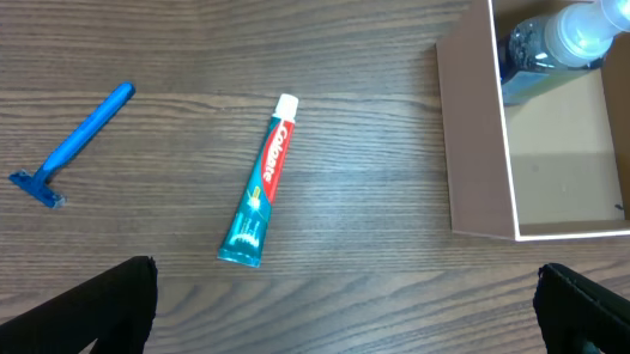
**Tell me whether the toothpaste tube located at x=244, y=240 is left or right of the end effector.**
Left

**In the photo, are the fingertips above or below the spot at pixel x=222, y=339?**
Above

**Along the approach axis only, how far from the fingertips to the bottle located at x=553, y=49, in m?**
0.204 m

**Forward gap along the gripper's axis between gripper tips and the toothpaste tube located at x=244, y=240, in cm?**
17.6 cm

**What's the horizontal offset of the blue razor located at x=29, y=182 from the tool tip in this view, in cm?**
24.7 cm left

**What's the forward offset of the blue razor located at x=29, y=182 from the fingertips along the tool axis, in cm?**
18.2 cm

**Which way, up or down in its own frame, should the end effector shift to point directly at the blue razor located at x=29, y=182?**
Down

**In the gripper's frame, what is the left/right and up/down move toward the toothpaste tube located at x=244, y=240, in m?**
0.084 m left, 0.140 m down

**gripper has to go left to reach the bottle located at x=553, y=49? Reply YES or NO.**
NO

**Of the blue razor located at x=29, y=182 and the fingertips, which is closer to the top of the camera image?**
The blue razor located at x=29, y=182

